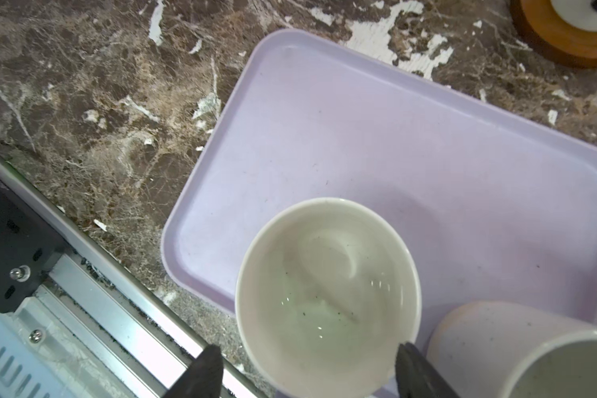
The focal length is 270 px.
| fingertip approach distance the lavender cup at (325, 298) | 3 inches |
| forward gap from the gripper tips along the tool axis to the metal rail at (102, 298) | 4 inches |
| the lavender tray at (425, 153) above/below tool axis (wrist cam) | 1 inch up |
| the metal rail at (102, 298) sideways distance from gripper | 7 inches left |
| the lavender tray at (425, 153) depth (from camera) | 9 inches |
| hand lateral shift for the lavender tray at (425, 153) | 4 inches right |
